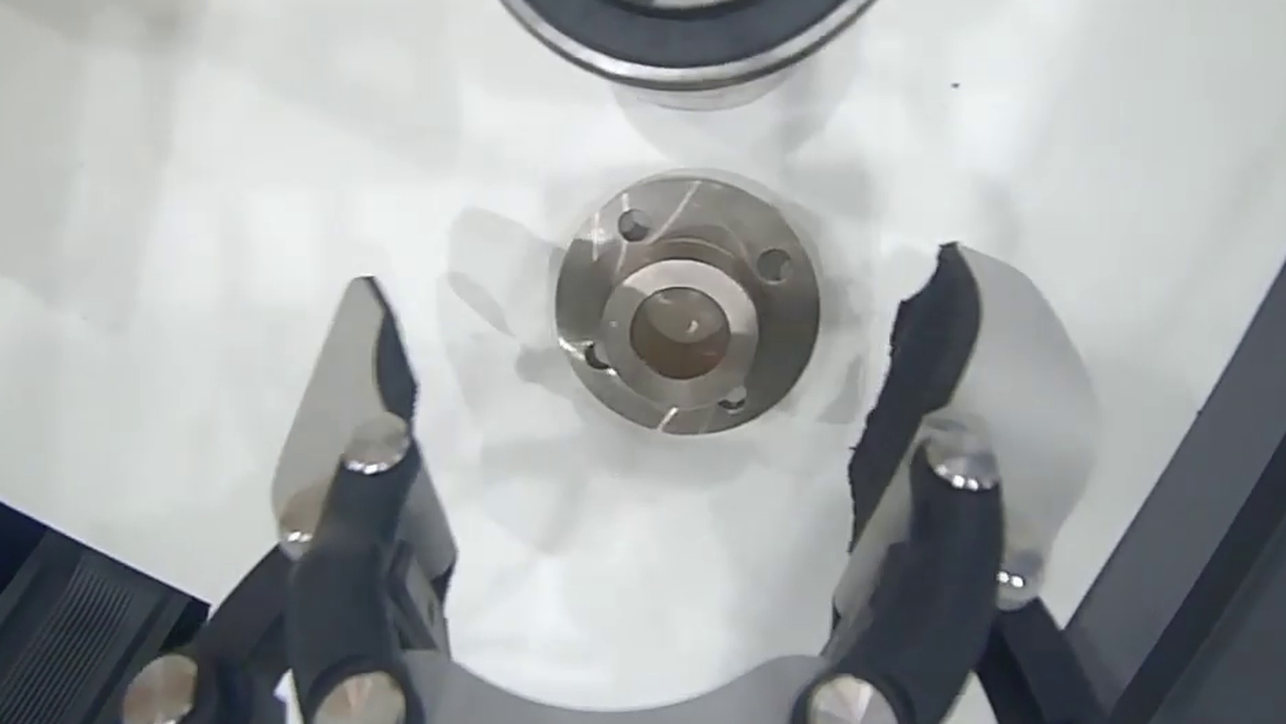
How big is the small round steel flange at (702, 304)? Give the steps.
True size ≈ 5.5 cm
Edge pixels: (556, 304), (818, 304)
Size in the image = 818 - 556 = 262 px
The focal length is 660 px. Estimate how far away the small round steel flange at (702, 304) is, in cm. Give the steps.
Depth = focal length × true size / size in the image = 660 × 5.5 / 262 = 13.9 cm
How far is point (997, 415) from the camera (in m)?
0.08
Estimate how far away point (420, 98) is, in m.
0.15
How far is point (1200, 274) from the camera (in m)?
0.13
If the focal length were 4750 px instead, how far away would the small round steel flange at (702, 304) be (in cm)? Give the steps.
Depth = focal length × true size / size in the image = 4750 × 5.5 / 262 = 99.7 cm
